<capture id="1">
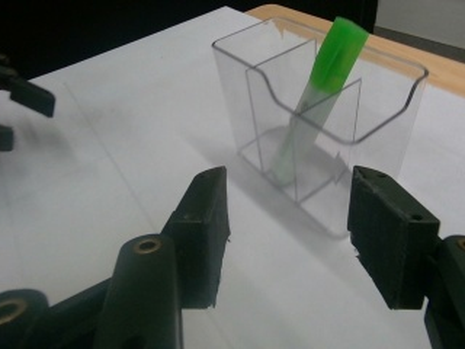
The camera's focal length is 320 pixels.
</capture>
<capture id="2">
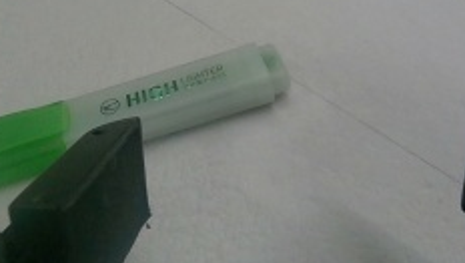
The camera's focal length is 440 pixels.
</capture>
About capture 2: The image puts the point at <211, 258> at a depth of 13.6 centimeters.
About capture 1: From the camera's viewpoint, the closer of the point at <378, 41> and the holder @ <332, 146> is the holder @ <332, 146>.
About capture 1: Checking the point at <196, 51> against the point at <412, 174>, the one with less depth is the point at <412, 174>.
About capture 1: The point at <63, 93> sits 42.9 centimeters from the camera.
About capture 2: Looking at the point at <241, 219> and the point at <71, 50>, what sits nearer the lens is the point at <241, 219>.
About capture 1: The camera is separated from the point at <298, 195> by 22.9 centimeters.
